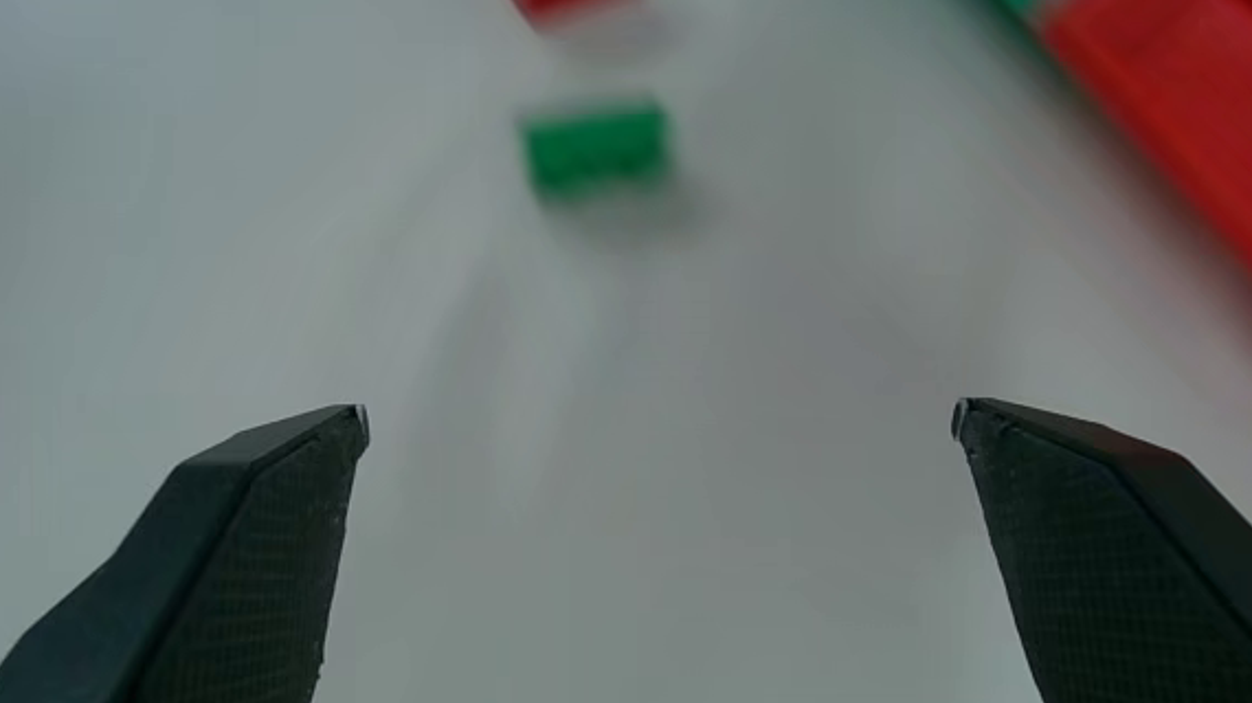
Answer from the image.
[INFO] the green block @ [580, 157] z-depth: 0.20 meters
